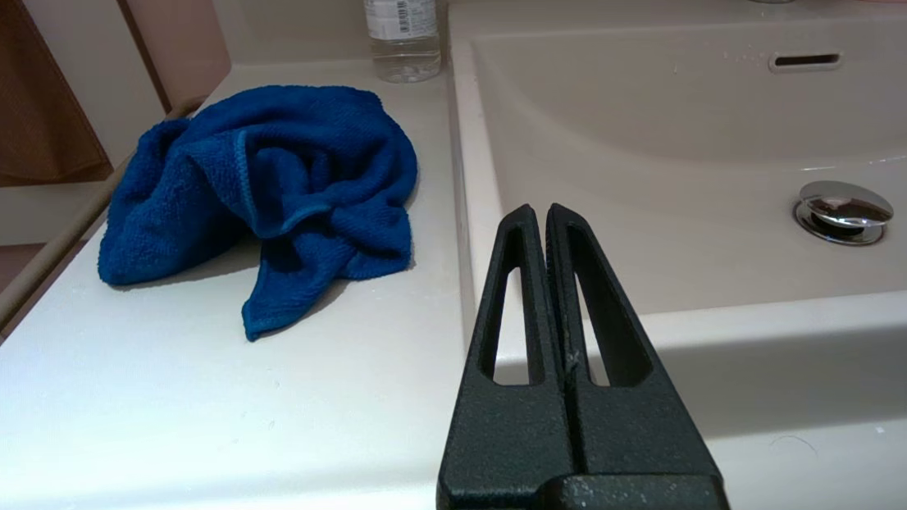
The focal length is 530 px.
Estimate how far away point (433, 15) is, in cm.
47.2
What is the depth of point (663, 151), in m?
0.478
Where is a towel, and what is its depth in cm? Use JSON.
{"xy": [264, 191], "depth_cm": 24.9}
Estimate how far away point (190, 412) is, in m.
0.208
